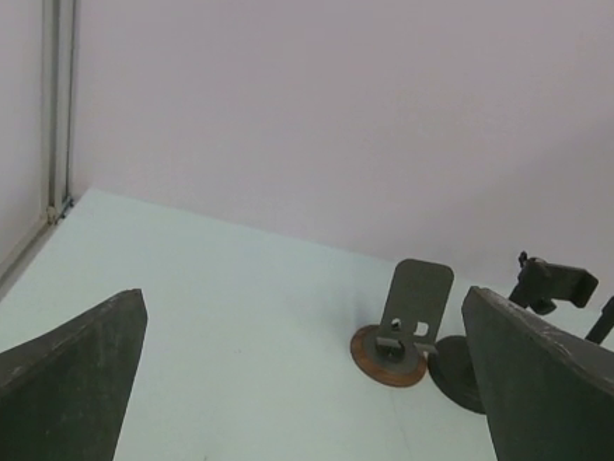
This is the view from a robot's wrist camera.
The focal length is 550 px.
1. The spot at pixel (121,46) to the spot at pixel (321,283), how far, in meters? Use a full sentence.
From the spot at pixel (121,46) to the spot at pixel (321,283) it is 0.388 meters.
2. If I'm looking through this camera, how far away is the spot at pixel (438,247), in meters? Use a full sentence.
The spot at pixel (438,247) appears at a camera distance of 0.803 meters.
3. I'm wondering how far the spot at pixel (436,408) is from the spot at pixel (438,247). (Unit: meters) Use a full sentence.
The spot at pixel (438,247) and the spot at pixel (436,408) are 0.268 meters apart.
4. What's the distance from my viewpoint to the spot at pixel (156,199), in meters? Use a full sentence.
The depth of the spot at pixel (156,199) is 0.773 meters.
